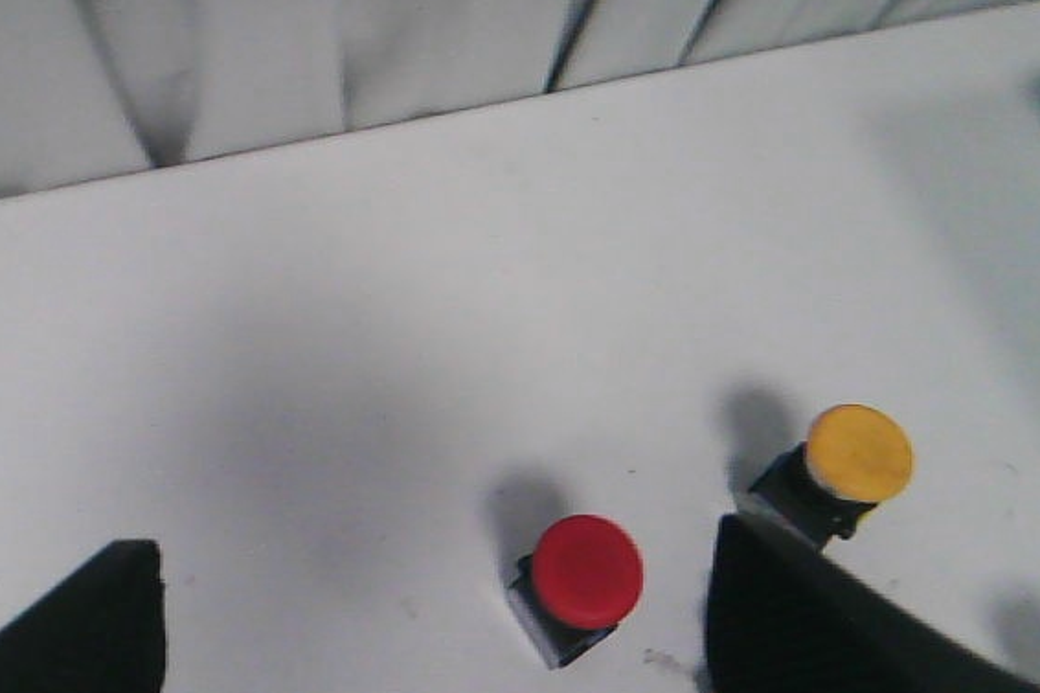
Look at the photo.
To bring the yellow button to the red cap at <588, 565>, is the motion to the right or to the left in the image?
left

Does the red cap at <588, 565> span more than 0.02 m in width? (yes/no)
yes

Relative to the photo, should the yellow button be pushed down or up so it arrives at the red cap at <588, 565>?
down

